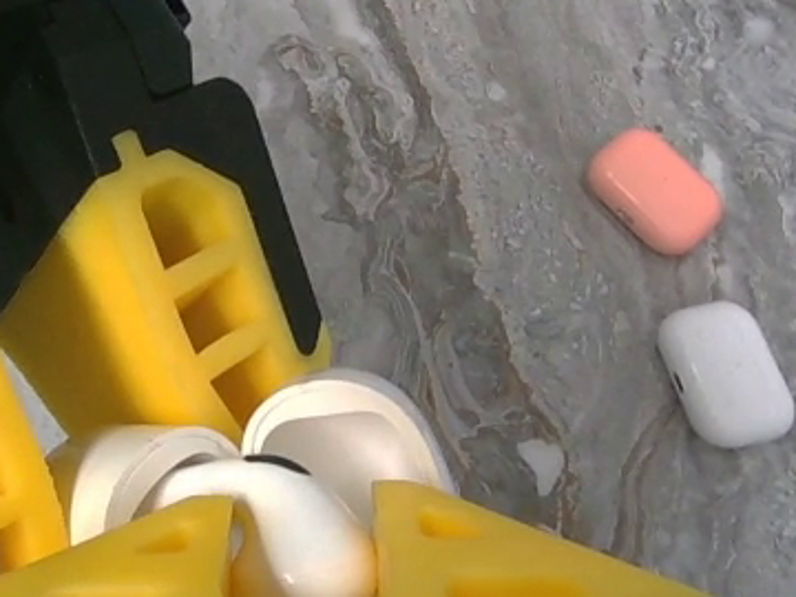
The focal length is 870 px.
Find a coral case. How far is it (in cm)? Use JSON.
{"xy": [653, 191], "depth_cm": 39.0}
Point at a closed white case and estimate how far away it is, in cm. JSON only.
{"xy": [726, 372], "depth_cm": 35.1}
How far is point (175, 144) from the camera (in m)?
0.107
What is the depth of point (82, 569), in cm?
7.3
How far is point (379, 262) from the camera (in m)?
0.374
